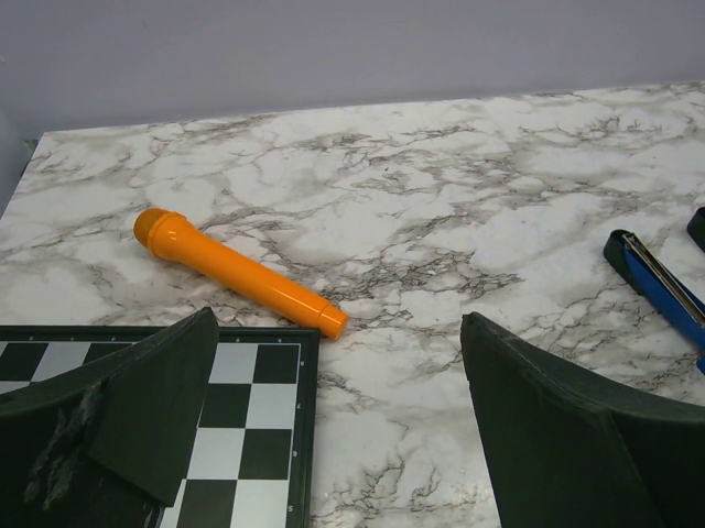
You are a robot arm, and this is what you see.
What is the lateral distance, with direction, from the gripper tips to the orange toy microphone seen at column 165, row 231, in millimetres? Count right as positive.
-174
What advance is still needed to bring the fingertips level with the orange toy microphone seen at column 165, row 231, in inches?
8.2
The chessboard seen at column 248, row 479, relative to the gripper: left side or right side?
left
